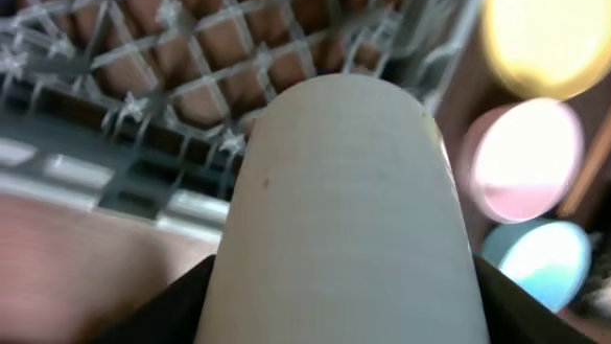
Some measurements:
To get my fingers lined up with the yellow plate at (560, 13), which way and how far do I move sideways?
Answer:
right 232 millimetres
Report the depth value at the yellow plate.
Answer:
349 millimetres
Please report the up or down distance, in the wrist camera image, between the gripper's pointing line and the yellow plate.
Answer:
up 53 millimetres
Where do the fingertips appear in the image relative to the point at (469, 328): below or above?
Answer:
above
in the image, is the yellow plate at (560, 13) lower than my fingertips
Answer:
no
